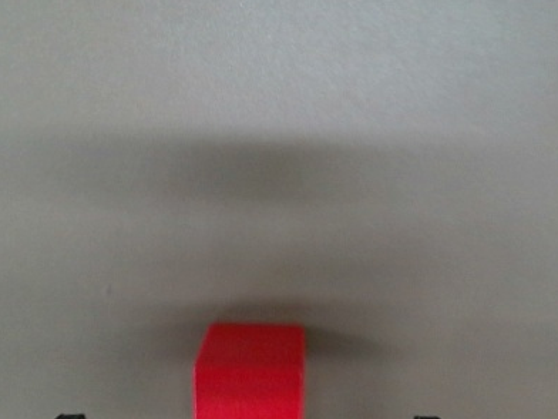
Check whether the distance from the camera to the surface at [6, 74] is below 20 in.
Yes
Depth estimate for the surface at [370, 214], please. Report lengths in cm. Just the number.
27.2
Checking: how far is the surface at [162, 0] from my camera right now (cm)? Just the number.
25.5
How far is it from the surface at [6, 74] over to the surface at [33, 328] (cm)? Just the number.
13.0
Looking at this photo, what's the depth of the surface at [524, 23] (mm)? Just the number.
251
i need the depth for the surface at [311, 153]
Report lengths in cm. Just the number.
26.7
